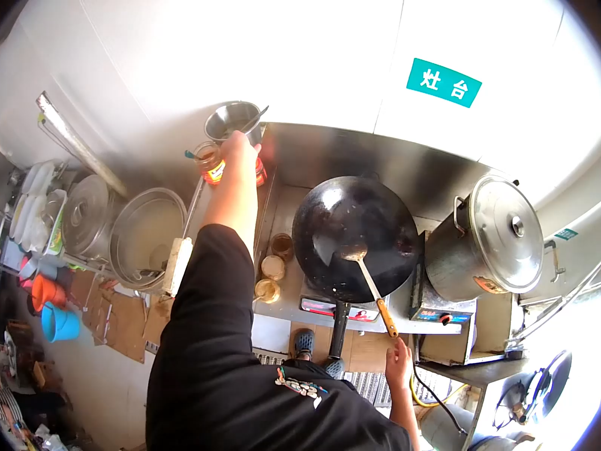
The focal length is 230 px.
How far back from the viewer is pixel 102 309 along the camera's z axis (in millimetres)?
1316

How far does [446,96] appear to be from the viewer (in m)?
0.441

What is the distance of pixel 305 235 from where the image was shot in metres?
0.703

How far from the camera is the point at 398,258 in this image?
0.640 metres

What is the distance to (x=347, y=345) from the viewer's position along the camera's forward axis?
1.212m

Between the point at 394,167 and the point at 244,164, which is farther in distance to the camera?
the point at 394,167

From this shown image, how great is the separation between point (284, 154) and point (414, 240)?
65.8cm

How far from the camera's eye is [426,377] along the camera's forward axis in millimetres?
1059

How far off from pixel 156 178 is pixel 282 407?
0.862m

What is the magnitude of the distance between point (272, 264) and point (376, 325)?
43.6cm

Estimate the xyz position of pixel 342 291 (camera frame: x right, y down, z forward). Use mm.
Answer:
(121, 187, 633)

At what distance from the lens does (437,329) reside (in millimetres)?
808

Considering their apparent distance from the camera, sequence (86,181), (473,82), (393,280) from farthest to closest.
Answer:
(86,181), (393,280), (473,82)

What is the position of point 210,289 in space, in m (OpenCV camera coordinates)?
(-0.097, 0.070, 0.232)

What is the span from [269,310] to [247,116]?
65.8cm

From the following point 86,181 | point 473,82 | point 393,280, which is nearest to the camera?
point 473,82

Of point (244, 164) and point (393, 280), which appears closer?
point (244, 164)

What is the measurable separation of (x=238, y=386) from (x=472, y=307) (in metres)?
0.982

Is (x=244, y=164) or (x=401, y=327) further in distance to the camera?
(x=401, y=327)

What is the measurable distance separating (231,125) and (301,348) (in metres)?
1.139

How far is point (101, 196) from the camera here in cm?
75.7

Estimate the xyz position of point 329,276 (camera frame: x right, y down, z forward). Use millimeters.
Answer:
(84, 148, 662)

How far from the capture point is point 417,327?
0.819 metres
